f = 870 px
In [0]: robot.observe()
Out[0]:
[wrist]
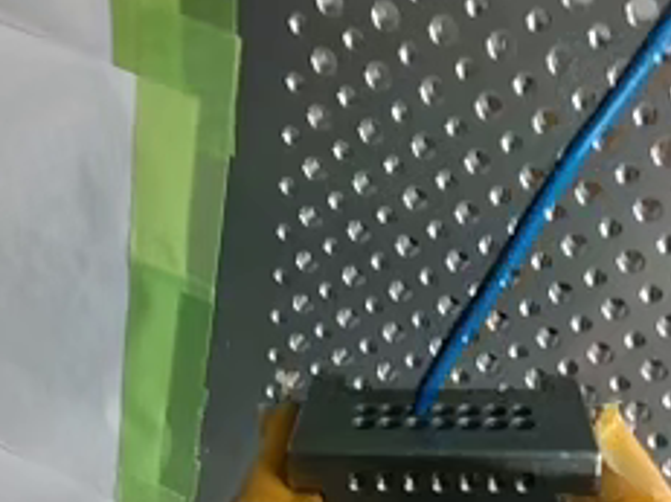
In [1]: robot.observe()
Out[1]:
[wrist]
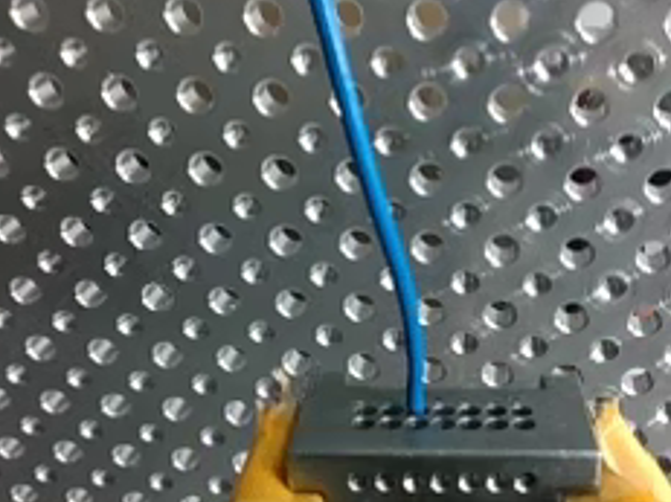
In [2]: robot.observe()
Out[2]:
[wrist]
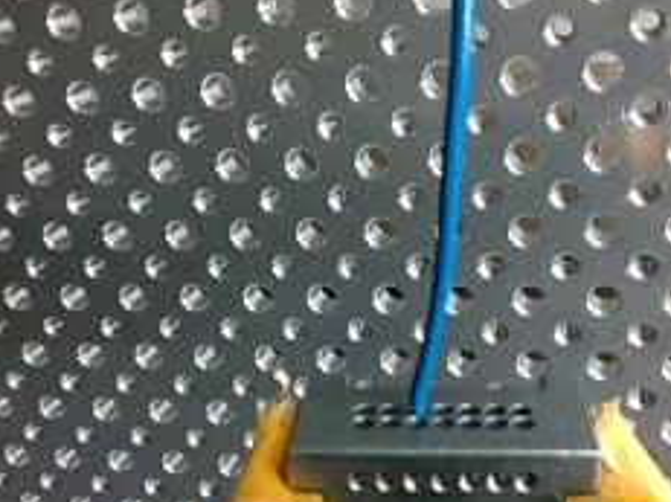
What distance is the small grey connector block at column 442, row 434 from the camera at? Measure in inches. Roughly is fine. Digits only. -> 5
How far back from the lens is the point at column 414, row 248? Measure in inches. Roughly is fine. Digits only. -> 9
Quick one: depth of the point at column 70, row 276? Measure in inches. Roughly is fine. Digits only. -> 11
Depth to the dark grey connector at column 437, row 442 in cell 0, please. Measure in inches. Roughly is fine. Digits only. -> 5
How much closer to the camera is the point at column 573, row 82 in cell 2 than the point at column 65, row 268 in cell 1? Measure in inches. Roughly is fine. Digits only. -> 2
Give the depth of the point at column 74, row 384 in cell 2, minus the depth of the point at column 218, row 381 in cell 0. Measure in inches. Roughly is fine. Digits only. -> -4
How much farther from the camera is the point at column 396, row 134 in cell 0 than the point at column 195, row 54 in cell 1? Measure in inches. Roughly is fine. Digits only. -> 3
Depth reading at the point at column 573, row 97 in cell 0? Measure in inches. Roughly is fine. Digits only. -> 11
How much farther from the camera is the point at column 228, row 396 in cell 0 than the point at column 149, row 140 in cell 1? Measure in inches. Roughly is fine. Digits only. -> 6
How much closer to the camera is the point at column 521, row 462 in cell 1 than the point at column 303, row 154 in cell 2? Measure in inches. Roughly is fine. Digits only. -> 5
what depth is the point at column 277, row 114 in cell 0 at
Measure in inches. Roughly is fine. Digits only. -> 13
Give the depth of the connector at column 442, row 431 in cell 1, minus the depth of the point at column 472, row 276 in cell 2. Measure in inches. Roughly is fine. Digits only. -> -5
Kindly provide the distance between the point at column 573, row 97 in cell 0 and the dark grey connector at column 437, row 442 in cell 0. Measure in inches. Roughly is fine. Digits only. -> 8
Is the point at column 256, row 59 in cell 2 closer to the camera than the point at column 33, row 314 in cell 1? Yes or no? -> yes
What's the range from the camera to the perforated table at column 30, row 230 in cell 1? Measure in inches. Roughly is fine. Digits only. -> 10
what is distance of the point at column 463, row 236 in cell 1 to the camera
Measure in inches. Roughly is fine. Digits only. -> 9
